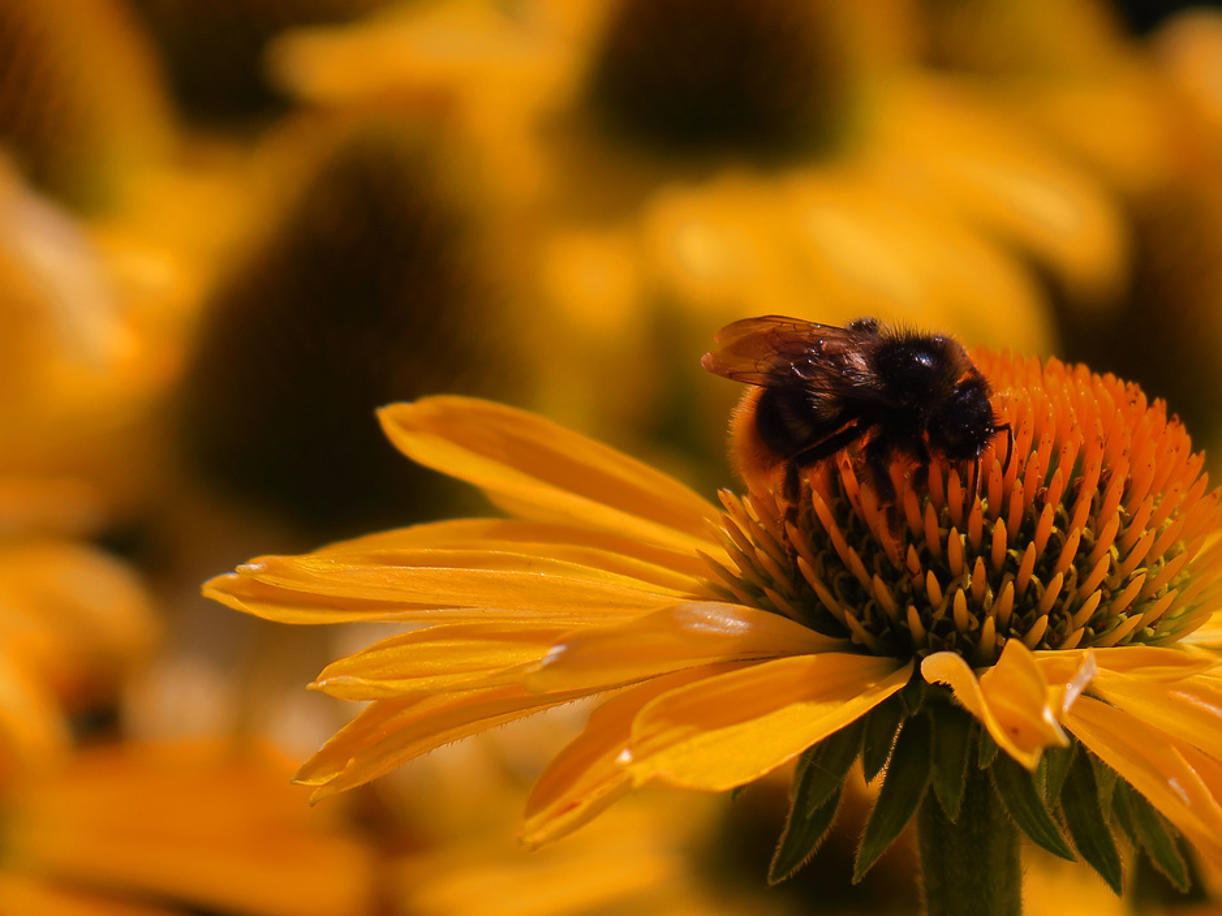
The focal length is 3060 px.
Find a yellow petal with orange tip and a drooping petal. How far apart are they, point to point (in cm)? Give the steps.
Yellow petal with orange tip: at (430, 585), depth ≈ 17.1 cm
Drooping petal: at (546, 468), depth ≈ 18.8 cm
Gap in the image plane ≈ 0.8 cm
Depth gap = 18.8 - 17.1 = 1.7 cm
Distance = √(gap in the image plane² + depth gap²) = √(0.8² + 1.7²) = 1.9 cm
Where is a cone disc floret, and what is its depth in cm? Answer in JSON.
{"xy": [999, 530], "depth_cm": 18.2}
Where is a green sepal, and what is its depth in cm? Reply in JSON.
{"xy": [896, 795], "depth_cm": 16.7}
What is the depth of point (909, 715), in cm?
17.1
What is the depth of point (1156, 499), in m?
0.188
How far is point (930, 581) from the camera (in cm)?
17.8
